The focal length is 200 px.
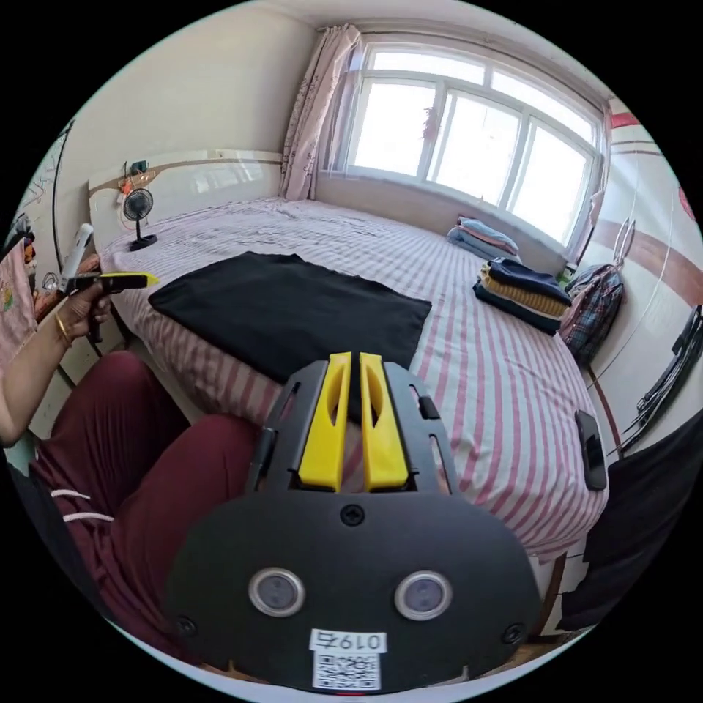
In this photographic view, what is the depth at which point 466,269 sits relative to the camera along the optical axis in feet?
4.256

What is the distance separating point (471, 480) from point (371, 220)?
8.122ft

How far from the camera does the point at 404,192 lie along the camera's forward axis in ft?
7.554

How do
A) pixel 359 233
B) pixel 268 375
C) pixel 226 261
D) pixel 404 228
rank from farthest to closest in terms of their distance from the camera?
pixel 404 228 > pixel 359 233 > pixel 226 261 > pixel 268 375

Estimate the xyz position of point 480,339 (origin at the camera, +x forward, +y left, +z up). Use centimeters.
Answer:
(63.2, -44.1, 6.0)

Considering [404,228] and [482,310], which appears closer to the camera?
[482,310]

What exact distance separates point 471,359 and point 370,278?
0.523 m

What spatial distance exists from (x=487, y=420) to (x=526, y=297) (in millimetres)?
800

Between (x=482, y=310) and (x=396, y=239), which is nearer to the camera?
(x=482, y=310)

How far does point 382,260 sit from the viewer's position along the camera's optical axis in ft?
3.477

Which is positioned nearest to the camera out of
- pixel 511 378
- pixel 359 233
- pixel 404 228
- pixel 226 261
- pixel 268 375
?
pixel 268 375

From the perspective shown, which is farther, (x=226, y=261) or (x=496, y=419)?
(x=226, y=261)

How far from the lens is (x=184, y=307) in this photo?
484mm

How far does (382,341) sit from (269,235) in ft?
3.963

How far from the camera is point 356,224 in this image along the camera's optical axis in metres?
1.715

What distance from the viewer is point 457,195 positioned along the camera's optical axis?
210.5 cm

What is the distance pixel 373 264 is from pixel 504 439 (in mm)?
925

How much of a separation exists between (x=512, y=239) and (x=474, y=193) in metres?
0.877

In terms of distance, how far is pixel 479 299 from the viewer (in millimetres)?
915

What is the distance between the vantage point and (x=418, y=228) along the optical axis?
228.1 centimetres

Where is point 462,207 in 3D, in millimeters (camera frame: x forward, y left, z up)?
(2123, -1490, 2014)

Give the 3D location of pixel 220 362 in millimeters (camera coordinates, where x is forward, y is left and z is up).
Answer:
(427, 310, -13)

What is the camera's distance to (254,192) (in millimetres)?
2218
